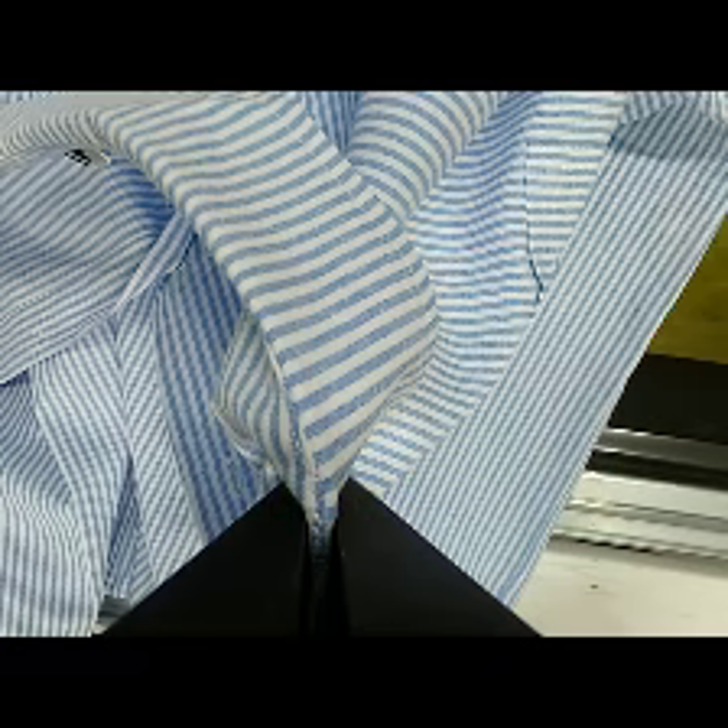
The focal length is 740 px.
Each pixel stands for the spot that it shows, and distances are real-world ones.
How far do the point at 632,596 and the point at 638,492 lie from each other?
0.209 feet

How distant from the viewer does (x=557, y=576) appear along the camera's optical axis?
438 mm

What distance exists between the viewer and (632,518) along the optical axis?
0.426 m

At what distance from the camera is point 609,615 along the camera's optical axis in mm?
439

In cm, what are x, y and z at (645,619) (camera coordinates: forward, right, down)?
(43.7, 19.3, 12.6)

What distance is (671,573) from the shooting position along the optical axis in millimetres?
430

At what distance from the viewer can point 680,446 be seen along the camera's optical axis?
1.353ft

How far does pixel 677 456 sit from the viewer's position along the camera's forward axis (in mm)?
414

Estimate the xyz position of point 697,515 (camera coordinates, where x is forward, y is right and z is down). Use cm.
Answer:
(42.0, 21.5, 6.2)

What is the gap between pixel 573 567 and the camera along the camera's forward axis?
0.436 meters

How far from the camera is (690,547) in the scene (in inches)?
16.74

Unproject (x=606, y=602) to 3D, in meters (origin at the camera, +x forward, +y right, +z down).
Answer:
(0.438, 0.171, 0.117)

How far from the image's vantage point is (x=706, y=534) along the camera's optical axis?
42.2 cm
